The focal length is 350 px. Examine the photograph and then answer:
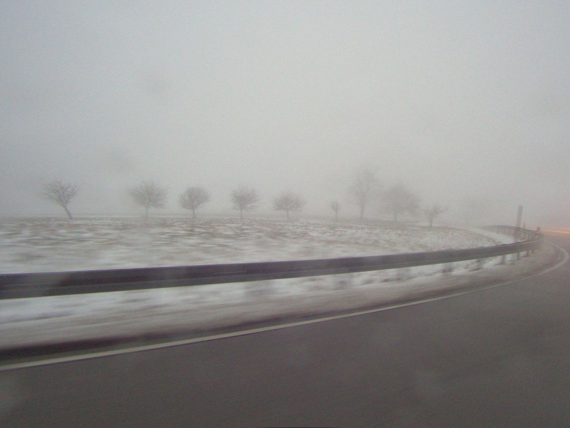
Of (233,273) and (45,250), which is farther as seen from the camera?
(45,250)

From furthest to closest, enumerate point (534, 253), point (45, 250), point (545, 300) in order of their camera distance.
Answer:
point (534, 253) → point (45, 250) → point (545, 300)

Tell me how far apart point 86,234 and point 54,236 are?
1.52m

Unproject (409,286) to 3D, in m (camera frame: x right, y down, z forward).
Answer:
(2.69, 1.51, 7.48)

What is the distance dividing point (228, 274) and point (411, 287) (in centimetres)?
404

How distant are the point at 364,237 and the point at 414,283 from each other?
15100 millimetres

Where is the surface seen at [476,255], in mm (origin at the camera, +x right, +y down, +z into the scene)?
(5473, 1145, 9781)

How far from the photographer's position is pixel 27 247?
39.3ft

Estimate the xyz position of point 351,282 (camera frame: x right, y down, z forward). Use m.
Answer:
(2.07, 2.04, 10.79)

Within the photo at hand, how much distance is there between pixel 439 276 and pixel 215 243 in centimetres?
968

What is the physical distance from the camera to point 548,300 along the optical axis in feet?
22.1

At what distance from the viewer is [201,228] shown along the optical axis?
24.6m

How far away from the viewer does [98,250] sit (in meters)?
11.9

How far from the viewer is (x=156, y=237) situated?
1782 centimetres

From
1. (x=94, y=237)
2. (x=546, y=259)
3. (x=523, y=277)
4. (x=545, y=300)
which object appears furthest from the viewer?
(x=94, y=237)

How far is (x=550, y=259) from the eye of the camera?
1385 cm

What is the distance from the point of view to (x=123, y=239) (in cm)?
1601

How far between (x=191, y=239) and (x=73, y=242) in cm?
499

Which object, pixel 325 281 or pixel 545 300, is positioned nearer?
pixel 545 300

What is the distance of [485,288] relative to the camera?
799cm

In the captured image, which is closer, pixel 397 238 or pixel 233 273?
pixel 233 273

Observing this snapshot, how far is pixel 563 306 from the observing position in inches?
247

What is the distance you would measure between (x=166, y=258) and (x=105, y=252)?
6.90 ft
